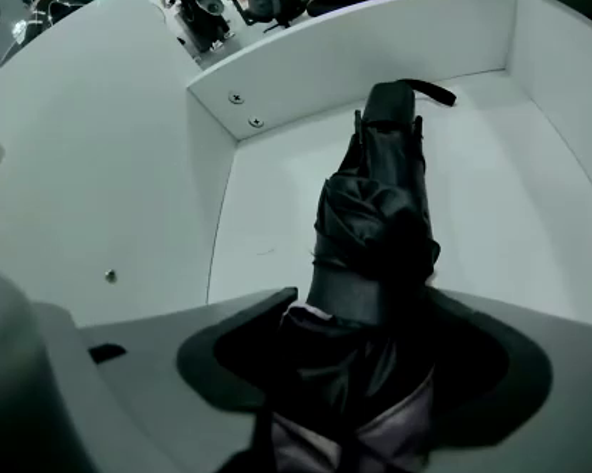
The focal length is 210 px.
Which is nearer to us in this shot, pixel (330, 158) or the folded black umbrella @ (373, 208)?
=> The folded black umbrella @ (373, 208)
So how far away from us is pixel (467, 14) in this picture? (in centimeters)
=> Approx. 6.5 centimeters
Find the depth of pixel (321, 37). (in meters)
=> Approx. 0.109 meters
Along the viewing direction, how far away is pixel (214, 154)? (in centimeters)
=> Approx. 19.7 centimeters
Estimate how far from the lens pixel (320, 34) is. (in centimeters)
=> Approx. 10.8 centimeters
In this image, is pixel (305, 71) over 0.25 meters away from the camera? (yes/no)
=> No
